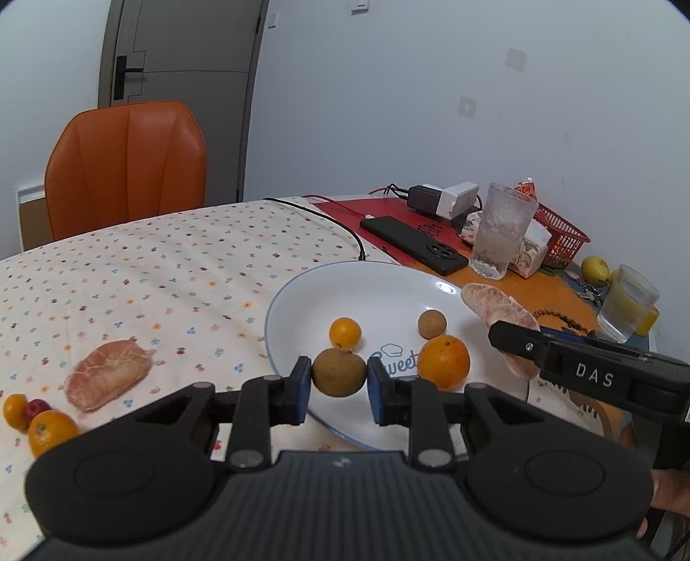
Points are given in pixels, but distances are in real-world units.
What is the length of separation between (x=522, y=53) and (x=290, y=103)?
1.061m

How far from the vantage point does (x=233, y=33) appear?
1253 millimetres

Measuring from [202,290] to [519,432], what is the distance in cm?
29.0

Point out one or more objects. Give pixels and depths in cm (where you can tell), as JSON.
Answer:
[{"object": "charger", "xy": [444, 199], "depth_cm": 53.9}, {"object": "small brown round fruit", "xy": [339, 373], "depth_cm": 14.1}, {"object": "orange chair", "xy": [125, 166], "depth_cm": 69.5}, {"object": "frosted glass", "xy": [503, 231]}, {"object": "white plate", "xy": [302, 302], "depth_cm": 25.6}, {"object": "black phone", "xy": [414, 245], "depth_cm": 44.3}]

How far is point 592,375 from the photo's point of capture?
110 mm

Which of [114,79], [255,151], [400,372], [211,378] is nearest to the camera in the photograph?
[211,378]

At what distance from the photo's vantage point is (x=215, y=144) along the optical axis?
1.600 m

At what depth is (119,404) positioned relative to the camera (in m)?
0.170

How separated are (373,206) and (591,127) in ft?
1.798

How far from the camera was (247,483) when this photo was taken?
5.1 cm

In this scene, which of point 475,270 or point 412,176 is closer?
point 475,270

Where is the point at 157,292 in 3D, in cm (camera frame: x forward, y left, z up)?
(26.8, 17.4, -0.4)

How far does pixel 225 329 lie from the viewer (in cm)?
24.5

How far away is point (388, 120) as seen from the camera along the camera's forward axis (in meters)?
0.925

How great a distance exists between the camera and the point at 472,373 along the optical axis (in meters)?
0.243

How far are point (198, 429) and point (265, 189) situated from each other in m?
1.706

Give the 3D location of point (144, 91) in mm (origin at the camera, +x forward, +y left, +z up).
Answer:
(1158, 987, 991)
